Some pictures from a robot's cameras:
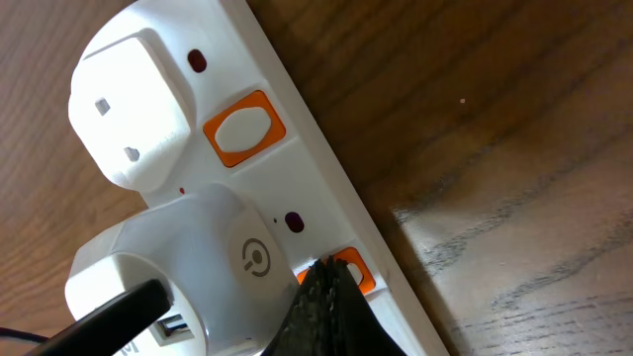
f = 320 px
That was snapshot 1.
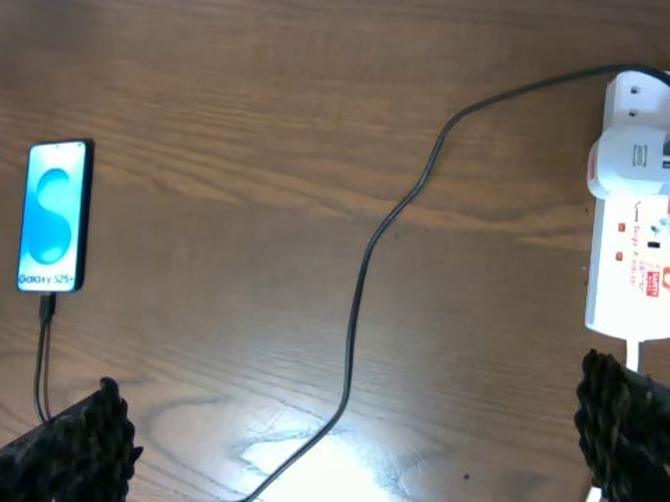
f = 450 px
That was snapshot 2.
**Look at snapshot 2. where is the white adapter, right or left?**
right

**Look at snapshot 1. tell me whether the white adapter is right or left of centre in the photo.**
left

